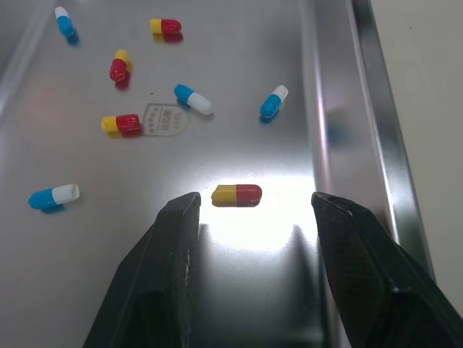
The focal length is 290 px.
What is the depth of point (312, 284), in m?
0.109
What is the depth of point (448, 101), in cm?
14.6
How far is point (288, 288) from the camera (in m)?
0.108
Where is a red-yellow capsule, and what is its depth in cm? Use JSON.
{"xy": [237, 194], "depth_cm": 11.9}
